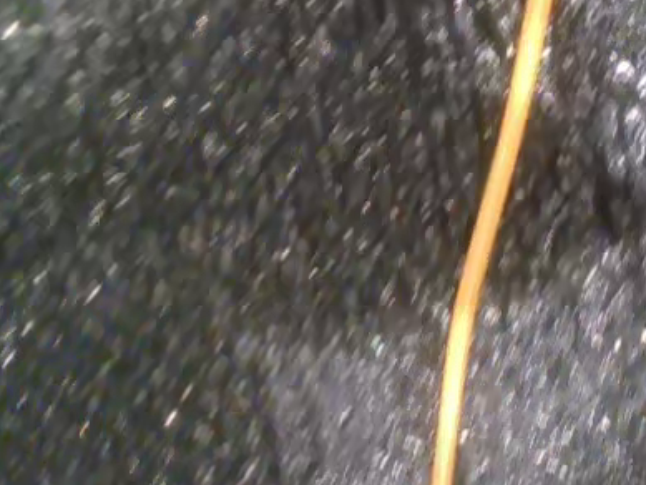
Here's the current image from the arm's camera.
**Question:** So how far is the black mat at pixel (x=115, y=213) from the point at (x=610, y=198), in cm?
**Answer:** 13.1 cm

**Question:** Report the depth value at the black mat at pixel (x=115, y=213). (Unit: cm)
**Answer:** 27.3 cm

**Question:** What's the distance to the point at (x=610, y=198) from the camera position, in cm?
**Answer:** 26.3 cm

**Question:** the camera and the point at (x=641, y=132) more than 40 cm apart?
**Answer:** no

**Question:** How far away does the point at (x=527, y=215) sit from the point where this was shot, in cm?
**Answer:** 26.6 cm

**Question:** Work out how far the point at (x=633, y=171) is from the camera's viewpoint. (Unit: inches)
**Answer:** 10.3 in

